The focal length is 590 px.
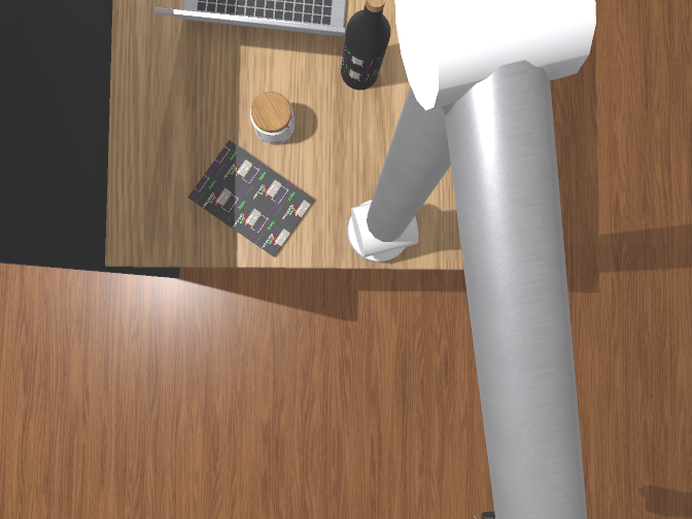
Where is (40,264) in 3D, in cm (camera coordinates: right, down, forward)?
(-44.8, 0.7, 86.4)

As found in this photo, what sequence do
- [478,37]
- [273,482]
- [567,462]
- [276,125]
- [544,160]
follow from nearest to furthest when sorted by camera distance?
[478,37], [544,160], [567,462], [276,125], [273,482]

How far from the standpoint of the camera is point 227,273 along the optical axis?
5.851ft

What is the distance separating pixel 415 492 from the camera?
1783 mm

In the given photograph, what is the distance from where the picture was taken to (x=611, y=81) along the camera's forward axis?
6.196 ft

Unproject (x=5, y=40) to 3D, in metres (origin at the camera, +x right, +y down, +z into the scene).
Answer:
(-0.439, -0.282, 0.759)

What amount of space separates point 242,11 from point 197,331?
96.2cm

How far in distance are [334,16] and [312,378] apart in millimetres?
1045

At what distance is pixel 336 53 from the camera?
118.2 cm

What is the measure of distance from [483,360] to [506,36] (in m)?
0.223

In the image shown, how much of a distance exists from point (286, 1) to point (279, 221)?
1.447ft

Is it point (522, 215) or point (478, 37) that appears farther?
point (522, 215)

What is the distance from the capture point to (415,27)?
37.9cm

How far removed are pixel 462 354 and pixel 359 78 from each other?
1002mm

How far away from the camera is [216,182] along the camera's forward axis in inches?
45.06

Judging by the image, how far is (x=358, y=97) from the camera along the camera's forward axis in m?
1.180

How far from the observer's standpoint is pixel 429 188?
69.0cm

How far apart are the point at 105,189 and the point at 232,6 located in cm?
43.8

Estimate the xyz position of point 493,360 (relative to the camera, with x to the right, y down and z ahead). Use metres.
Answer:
(0.106, 0.073, 0.422)

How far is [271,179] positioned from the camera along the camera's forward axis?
1.151 metres

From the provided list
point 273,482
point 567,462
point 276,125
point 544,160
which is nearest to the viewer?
point 544,160

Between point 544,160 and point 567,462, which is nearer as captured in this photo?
point 544,160

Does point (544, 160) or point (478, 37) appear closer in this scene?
point (478, 37)
